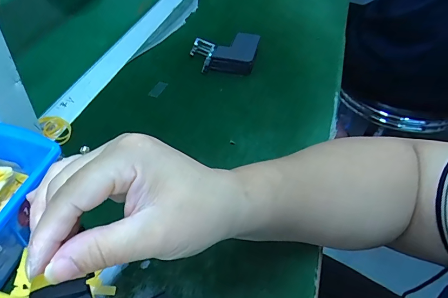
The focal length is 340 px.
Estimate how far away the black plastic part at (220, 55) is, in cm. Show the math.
Endpoints: (190, 51), (256, 55)
Actual size ≈ 9.5 cm
Size in the image = √((256 - 190)² + (55 - 51)²) = 66 px
Depth = focal length × actual size / size in the image = 340 × 9.5 / 66 = 48.9 cm
